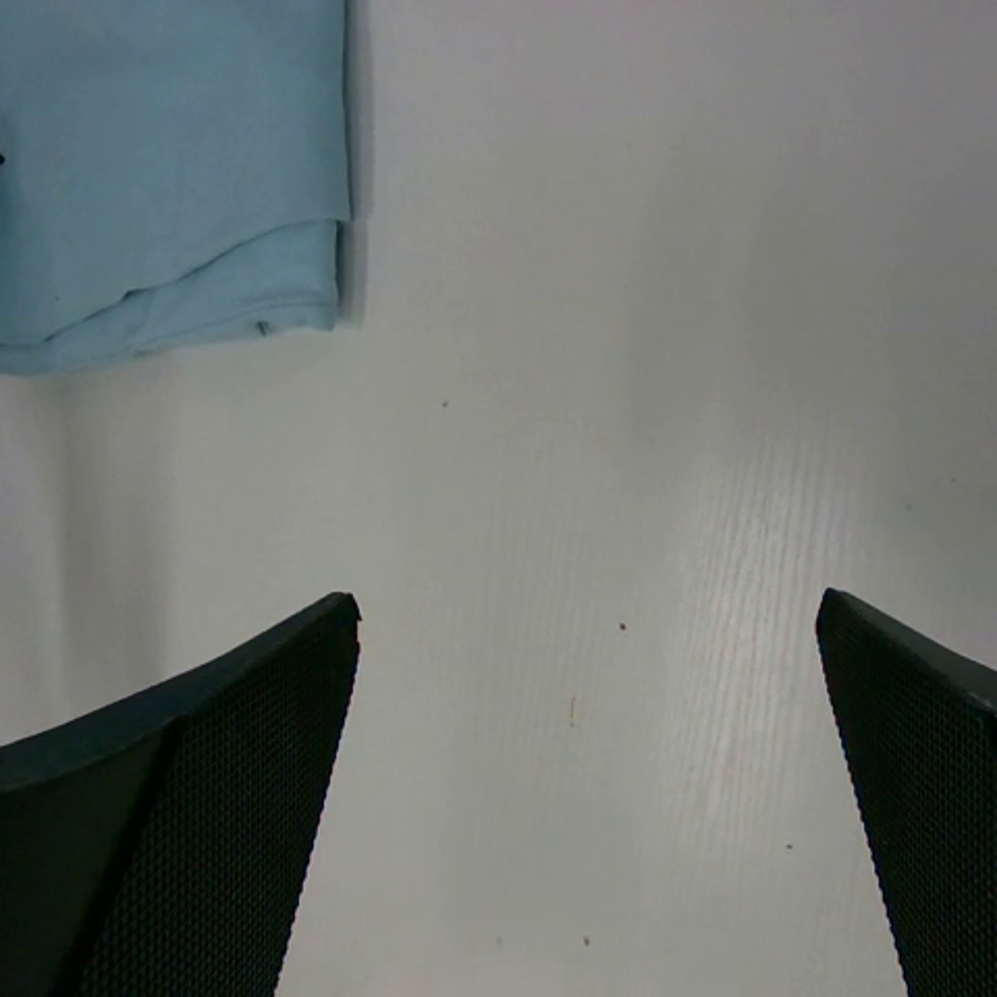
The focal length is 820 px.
### how far do the fingers have to go forward to get to the trousers seen at column 142, row 146
Round it.
33 centimetres

### Relative to where the hand is now, is the trousers seen at column 142, row 146 left or right?
left

